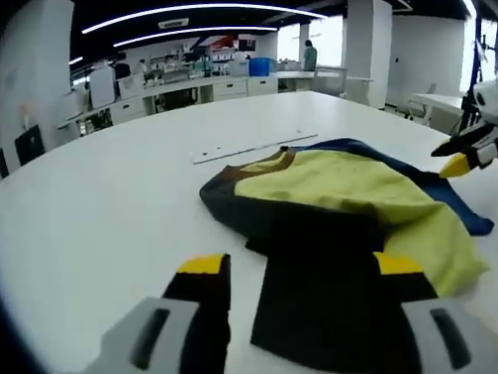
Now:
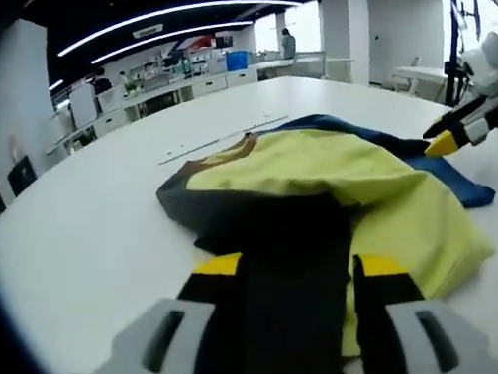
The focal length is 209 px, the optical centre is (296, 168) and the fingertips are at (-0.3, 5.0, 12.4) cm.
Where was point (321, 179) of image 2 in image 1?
[354, 199]
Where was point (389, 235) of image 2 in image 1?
[407, 252]
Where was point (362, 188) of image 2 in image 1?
[390, 212]
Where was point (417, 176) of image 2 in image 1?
[435, 206]
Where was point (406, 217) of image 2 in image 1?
[423, 239]
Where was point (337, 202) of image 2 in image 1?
[366, 222]
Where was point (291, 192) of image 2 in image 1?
[330, 209]
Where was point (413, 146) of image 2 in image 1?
[430, 177]
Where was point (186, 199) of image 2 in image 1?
[236, 204]
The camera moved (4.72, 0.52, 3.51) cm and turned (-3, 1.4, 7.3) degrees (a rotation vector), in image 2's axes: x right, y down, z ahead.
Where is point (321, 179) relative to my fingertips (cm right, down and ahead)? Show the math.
In image 1: (354, 199)
Lens distortion: too large to triangulate
Estimated depth ≈ 15.7 cm
Right of the camera = (x − centre x) × depth ÷ focal length = (321 − 296) × 15.7 ÷ 209 = 1.9 cm
Down from the camera = (y − centre y) × depth ÷ focal length = (179 − 168) × 15.7 ÷ 209 = 0.8 cm
From the fingertips = (right, down, depth) − fingertips = (1.9, 0.8, 15.7) − (-0.3, 5.0, 12.4) = (2.2, -4.2, 3.3) cm
If I closed now, would that point be between the fingertips? no
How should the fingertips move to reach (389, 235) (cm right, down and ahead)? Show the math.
In image 1: (407, 252)
Lens distortion: too large to triangulate
Estimated depth ≈ 14.1 cm
Right of the camera ≈ 7.0 cm
Down from the camera ≈ 5.0 cm
From the fingertips = (right, down, depth) − fingertips = (7.0, 5.0, 14.1) − (-0.3, 5.0, 12.4) = (7.3, 0.0, 1.7) cm
If I closed now, would that point be between the fingertips? no
